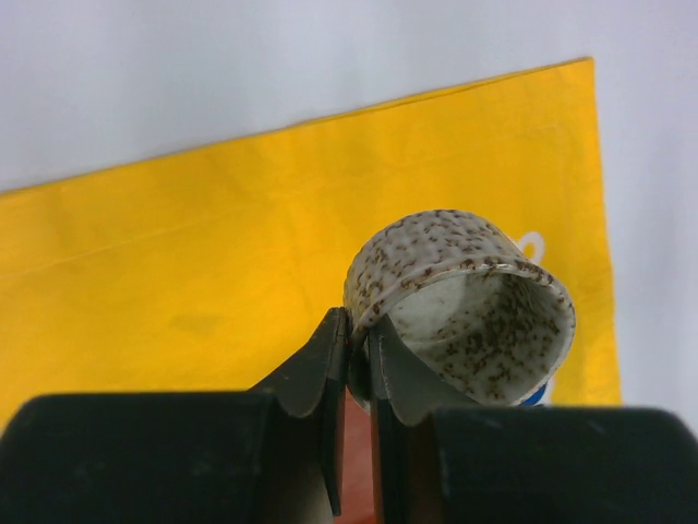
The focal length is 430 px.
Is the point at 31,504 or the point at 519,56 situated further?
the point at 519,56

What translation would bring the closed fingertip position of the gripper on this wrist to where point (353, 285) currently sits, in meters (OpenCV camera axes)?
(-0.001, -0.012, -0.014)

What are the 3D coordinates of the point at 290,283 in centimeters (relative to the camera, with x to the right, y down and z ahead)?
(-4.5, 1.4, 29.9)

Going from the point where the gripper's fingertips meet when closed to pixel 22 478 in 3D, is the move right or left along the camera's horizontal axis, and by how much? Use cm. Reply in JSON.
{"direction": "left", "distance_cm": 2.5}

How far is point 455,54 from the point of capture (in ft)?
1.01

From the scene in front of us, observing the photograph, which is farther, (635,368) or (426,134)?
(635,368)

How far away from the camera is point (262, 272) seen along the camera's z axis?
0.29 m

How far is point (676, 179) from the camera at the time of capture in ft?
1.38

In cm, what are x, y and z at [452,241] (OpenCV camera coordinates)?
(2.7, -0.6, 12.0)

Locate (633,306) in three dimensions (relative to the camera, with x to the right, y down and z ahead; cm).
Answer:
(28.7, 4.5, 43.4)

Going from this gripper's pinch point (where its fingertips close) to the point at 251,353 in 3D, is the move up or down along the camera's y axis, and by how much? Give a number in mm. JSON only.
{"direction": "down", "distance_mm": 44}

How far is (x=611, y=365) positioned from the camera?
1.440ft

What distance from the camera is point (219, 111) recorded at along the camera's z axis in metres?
0.26

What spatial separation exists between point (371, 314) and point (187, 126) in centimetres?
20.0

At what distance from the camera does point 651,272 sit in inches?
17.10

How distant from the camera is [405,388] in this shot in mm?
79

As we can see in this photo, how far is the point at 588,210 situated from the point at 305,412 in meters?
0.40

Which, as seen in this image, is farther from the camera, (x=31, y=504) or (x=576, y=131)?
(x=576, y=131)

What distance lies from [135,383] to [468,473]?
0.29 meters

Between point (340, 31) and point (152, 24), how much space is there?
0.11m

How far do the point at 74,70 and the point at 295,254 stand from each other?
163 mm

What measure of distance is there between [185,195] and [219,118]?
0.05 m

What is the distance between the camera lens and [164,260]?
0.874ft

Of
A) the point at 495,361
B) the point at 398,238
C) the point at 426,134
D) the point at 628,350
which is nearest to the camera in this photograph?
the point at 398,238

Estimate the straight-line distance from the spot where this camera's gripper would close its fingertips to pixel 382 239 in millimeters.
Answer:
31

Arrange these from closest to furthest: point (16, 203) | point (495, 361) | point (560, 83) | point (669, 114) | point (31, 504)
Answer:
point (31, 504), point (495, 361), point (16, 203), point (560, 83), point (669, 114)

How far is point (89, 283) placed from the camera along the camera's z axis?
254 millimetres
